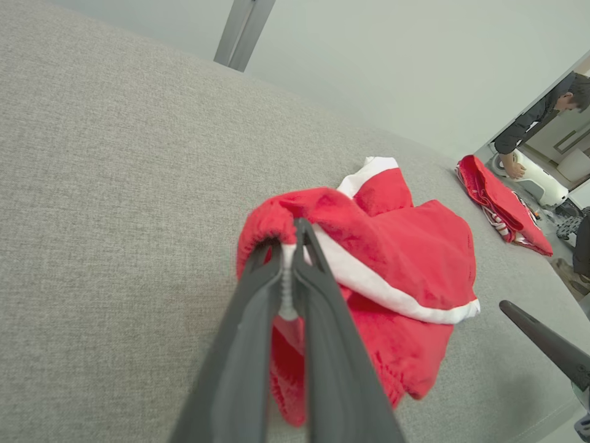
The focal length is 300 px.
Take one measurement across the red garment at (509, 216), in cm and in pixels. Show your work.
Physical size ≈ 22.3 cm
Edges: (463, 159), (540, 253)
Apparent size = sqrt((540 - 463)^2 + (253 - 159)^2) = 122 px
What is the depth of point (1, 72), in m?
0.212
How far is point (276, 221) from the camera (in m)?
0.092
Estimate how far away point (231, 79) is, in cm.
38.5
